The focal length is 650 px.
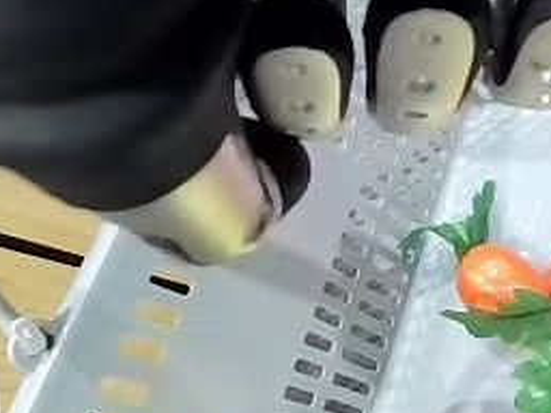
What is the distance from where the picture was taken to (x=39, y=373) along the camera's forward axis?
0.212 metres

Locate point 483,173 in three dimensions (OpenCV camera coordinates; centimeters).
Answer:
(11.4, -1.9, 35.2)

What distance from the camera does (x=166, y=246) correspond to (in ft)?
0.352

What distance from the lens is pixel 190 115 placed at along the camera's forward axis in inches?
3.03

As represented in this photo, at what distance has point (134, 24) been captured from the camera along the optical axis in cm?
6.2

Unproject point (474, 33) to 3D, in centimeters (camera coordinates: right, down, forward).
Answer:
(2.8, -2.5, 8.9)

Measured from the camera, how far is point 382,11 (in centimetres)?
9.2

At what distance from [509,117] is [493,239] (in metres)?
0.071

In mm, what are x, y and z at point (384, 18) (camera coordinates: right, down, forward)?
(16, -27, 91)

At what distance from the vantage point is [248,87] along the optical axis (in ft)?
0.336

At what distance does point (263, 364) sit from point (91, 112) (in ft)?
0.734

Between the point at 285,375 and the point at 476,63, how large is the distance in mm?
220

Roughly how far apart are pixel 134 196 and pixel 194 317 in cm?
17.1

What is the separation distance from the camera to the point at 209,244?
10.8cm

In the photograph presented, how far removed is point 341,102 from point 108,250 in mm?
138

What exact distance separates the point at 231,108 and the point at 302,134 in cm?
2.7

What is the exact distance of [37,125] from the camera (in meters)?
0.072

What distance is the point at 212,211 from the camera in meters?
0.099
